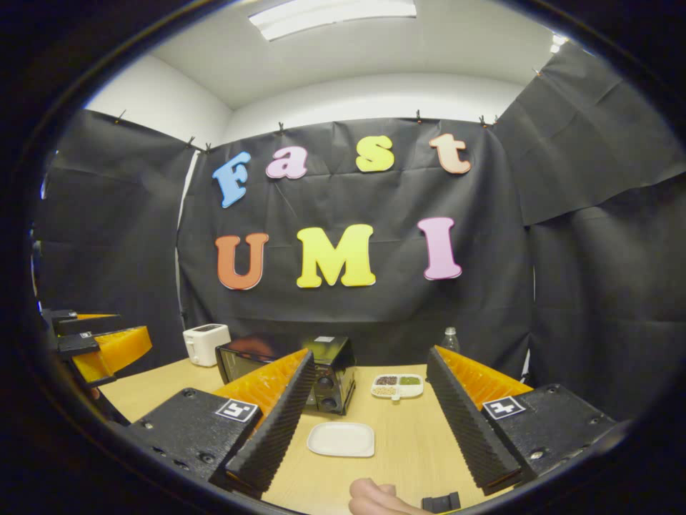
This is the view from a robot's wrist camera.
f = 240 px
What's the depth of the surface at (285, 127) in this frame, in centimeters?
Maybe 123.0 cm.
So which is further, the surface at (209, 288) or the surface at (268, 114)?
The surface at (268, 114) is the more distant one.
Depth of the surface at (274, 217) from the viewer, in centimeters?
Roughly 107.2 cm.
What depth does the camera see the surface at (475, 413) at, in centimeters?
5.8 cm from the camera.
